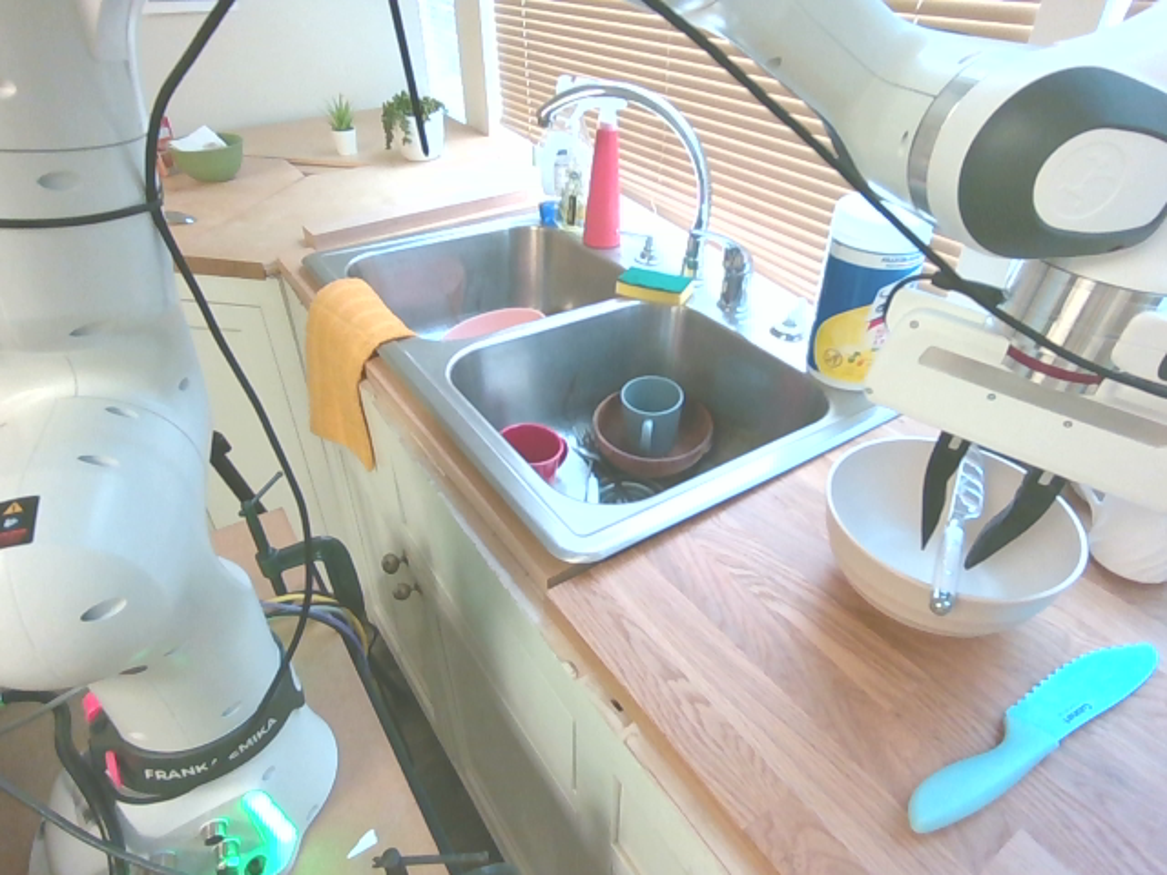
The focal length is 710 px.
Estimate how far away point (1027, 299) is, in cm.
40.4
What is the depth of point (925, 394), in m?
0.469
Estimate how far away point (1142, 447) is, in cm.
41.1
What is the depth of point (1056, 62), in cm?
31.0
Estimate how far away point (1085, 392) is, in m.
0.419
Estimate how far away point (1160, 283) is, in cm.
36.3
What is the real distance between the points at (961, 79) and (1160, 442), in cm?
23.7
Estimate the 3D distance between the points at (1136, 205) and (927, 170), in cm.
9.0
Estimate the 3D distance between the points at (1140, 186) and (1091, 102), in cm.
4.8
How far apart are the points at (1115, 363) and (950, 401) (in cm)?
9.3
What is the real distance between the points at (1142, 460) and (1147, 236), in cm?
14.3
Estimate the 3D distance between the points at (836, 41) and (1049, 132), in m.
0.133
